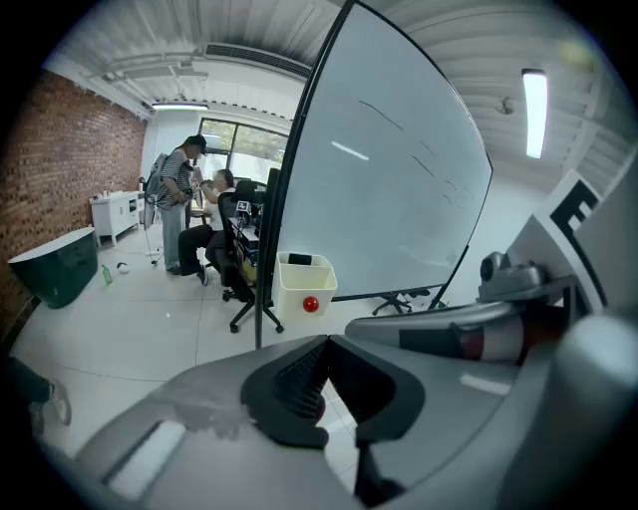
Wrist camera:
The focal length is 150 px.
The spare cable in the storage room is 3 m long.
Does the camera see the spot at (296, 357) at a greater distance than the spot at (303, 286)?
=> No
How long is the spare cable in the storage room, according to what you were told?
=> 3 m
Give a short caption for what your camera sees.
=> Gripper facing a whiteboard in a bright workroom
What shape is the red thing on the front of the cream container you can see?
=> It is round.
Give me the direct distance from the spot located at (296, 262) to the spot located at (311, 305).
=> About 115 millimeters
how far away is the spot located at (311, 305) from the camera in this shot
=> About 330 millimeters
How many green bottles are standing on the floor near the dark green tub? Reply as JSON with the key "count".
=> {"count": 1}
